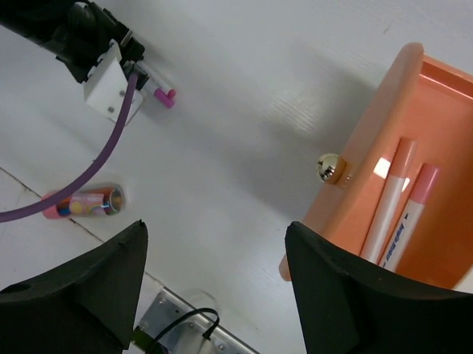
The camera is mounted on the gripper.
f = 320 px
Query: whats the distance gripper tips -> the pink cap at pixel (427, 176)
No need to be exact.
Result: Approximately 7 inches.
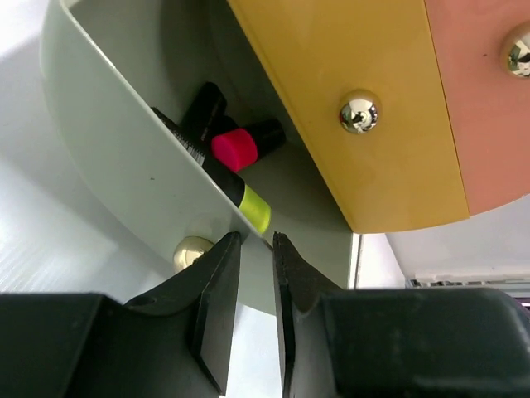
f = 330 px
Query: whats the distance gripper tips -> the knob at pixel (359, 112)
No need to be exact.
Result: Approximately 3 inches.
